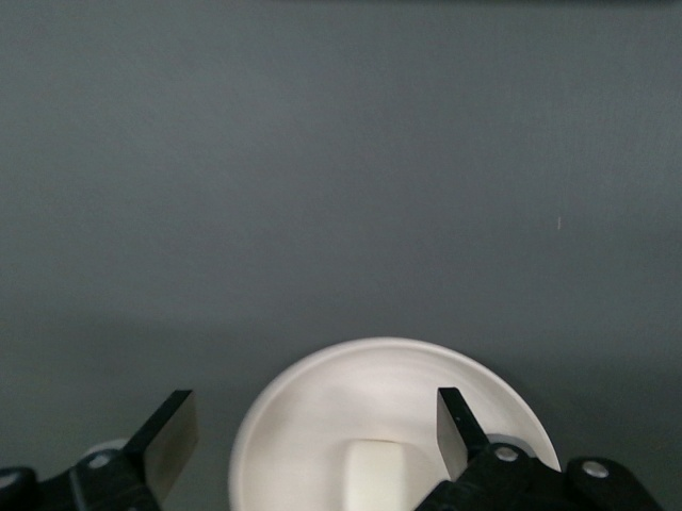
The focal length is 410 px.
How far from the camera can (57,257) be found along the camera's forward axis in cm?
29.2

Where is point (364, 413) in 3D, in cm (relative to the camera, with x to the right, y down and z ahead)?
(1.3, 9.8, 26.4)

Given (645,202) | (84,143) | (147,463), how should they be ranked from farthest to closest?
(84,143)
(645,202)
(147,463)

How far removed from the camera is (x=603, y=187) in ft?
0.798

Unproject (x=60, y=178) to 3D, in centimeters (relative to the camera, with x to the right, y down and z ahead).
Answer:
(-19.9, -5.7, 28.7)

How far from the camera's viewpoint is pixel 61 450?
0.301 m

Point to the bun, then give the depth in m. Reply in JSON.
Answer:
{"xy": [378, 475], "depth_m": 0.265}

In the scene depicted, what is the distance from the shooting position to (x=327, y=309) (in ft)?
0.883

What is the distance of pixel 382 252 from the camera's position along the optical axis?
0.860ft

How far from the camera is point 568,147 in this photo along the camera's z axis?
9.61 inches

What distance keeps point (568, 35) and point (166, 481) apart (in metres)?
0.296

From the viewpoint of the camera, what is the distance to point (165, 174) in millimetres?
277

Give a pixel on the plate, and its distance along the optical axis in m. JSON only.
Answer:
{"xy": [310, 409], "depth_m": 0.260}

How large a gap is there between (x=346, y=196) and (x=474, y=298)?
0.102 metres

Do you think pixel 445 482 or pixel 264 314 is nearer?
pixel 445 482

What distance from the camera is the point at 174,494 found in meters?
0.293

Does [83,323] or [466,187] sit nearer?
[466,187]

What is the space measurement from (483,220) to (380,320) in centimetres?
8.9

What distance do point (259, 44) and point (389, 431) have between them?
263 mm
